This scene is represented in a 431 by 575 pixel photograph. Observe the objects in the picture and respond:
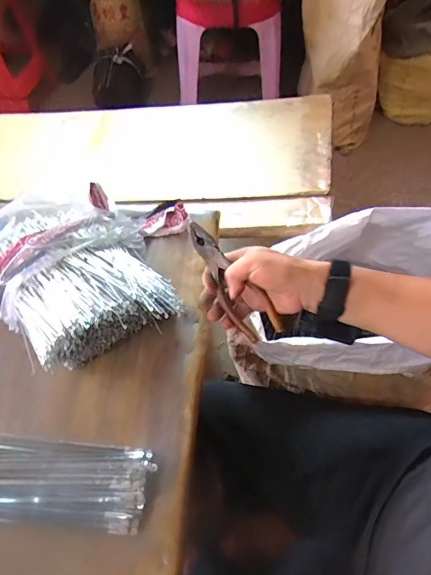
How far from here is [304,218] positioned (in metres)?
0.738

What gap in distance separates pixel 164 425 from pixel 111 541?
0.119m

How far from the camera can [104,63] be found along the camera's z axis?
1702 millimetres

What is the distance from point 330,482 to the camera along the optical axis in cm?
45.0

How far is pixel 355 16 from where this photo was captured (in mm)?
1361

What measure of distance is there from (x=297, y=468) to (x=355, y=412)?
4.26 inches

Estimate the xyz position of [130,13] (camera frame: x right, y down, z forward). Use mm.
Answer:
(-336, -1092, 1781)

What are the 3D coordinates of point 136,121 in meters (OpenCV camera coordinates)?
(-0.201, -0.418, 1.107)

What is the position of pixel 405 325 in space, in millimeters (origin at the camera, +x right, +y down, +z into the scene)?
(189, 41, 393)

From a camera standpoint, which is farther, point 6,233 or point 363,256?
point 363,256

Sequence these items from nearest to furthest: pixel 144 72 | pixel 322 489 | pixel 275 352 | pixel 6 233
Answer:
pixel 322 489 < pixel 6 233 < pixel 275 352 < pixel 144 72

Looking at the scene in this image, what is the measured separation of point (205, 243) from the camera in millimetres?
446

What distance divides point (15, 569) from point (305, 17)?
5.421ft

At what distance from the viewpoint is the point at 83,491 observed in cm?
37.5

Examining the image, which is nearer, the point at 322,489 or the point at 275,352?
the point at 322,489

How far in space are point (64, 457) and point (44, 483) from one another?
2.9 cm

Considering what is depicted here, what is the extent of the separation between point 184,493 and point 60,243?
12.16 inches

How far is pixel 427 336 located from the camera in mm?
387

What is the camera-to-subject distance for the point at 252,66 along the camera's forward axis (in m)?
1.932

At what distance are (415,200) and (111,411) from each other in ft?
5.578

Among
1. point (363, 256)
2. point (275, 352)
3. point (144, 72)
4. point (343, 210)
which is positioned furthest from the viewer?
point (144, 72)

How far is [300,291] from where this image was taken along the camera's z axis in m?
0.416

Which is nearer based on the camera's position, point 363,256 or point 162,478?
point 162,478
